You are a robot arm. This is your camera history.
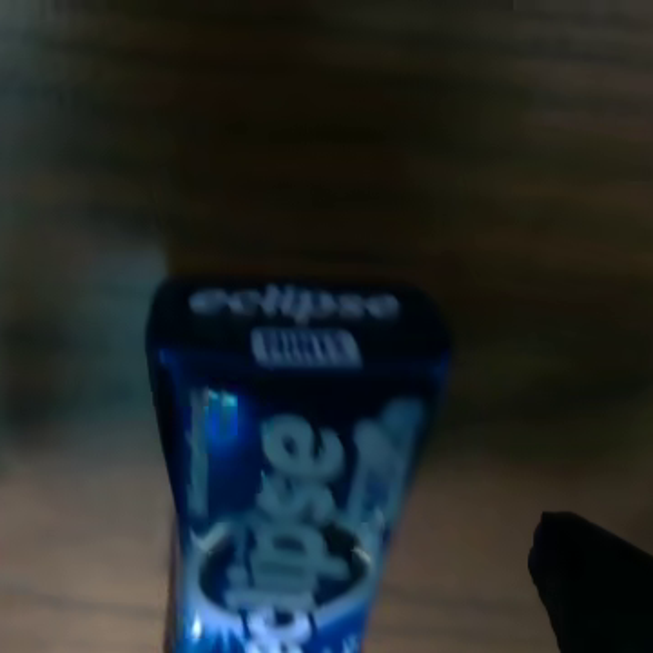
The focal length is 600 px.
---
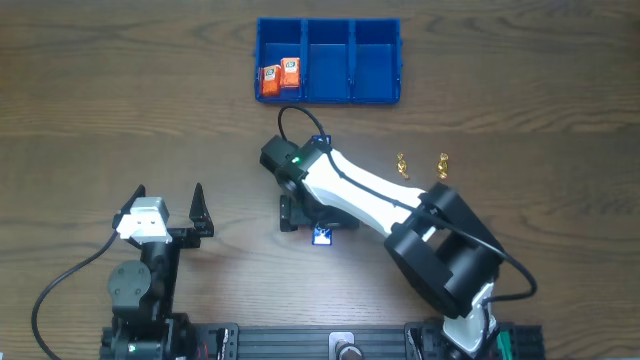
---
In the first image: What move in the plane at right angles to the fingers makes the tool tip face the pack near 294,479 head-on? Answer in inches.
right 0.2 and up 0.7
